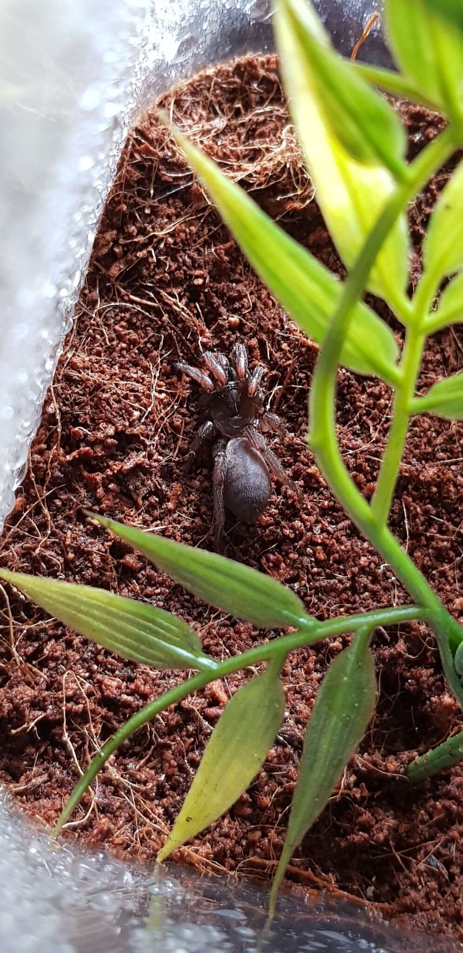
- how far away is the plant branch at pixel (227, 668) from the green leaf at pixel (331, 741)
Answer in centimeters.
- About 1.9 centimeters
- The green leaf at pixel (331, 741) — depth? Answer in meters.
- About 0.117 meters
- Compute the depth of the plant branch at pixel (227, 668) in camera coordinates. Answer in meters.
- About 0.116 meters
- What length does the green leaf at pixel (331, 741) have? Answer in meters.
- About 0.045 meters
